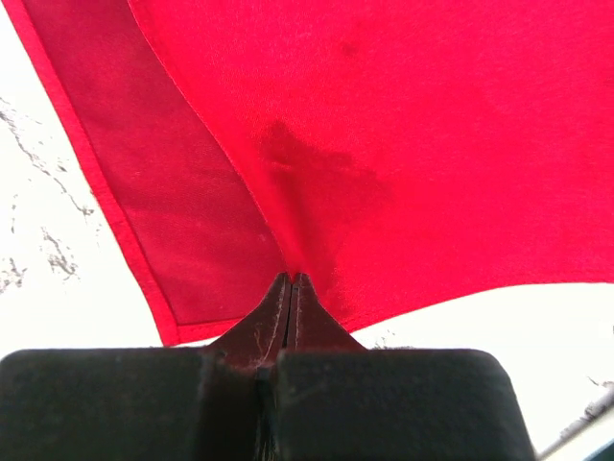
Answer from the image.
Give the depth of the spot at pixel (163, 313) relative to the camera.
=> 185 millimetres
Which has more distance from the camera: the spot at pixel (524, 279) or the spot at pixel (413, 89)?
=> The spot at pixel (524, 279)
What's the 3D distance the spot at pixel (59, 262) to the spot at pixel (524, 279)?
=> 224 millimetres
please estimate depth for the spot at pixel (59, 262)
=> 176 millimetres
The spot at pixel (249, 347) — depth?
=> 78 millimetres
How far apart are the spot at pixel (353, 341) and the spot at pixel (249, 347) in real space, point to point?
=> 22 millimetres
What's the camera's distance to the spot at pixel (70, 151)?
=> 159 millimetres
